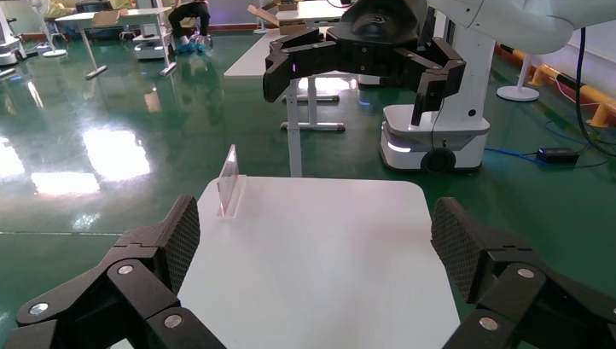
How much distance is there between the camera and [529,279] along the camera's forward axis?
0.333 ft

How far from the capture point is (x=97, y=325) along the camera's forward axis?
0.096 m

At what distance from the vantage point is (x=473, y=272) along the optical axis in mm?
124

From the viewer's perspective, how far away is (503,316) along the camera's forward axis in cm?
8.7

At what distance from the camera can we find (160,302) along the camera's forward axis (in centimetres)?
9.0

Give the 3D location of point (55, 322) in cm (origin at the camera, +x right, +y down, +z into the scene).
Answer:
(-6.0, 3.5, 8.4)

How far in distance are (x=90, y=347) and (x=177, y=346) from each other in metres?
0.039

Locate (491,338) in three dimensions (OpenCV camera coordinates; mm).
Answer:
(39, 35, 79)

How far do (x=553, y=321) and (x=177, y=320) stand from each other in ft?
0.321

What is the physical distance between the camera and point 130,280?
98 millimetres

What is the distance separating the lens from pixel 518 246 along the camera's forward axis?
122 millimetres

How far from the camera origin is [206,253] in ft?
2.200

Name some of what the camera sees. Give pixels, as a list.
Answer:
- table (316, 263)
- clear plastic sign holder (229, 181)
